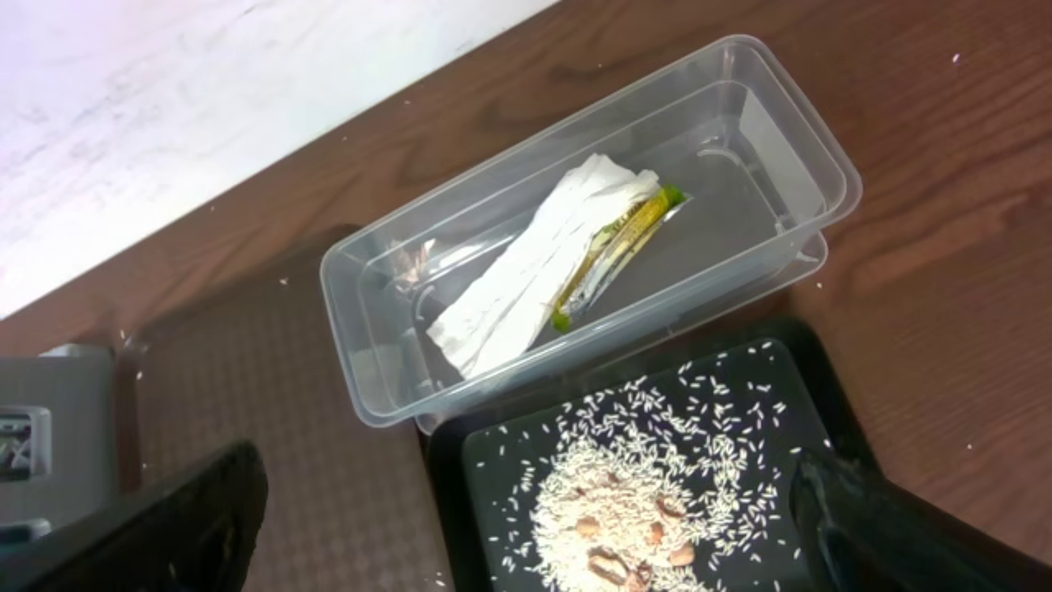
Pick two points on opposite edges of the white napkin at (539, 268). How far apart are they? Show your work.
True span ≈ 19.6 cm
Edge pixels: (454, 365), (628, 169)
Span in pixels = √((628 − 454)² + (365 − 169)²) = 262 px
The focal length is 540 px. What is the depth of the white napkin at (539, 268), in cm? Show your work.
Distance = focal length × true span ÷ span in pixels = 540 × 19.6 ÷ 262 = 40.4 cm
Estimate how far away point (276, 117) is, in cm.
49.7
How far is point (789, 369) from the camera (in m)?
0.356
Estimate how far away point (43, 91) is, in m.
0.398
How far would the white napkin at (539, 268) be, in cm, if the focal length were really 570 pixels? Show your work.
Distance = focal length × true span ÷ span in pixels = 570 × 19.6 ÷ 262 = 42.6 cm
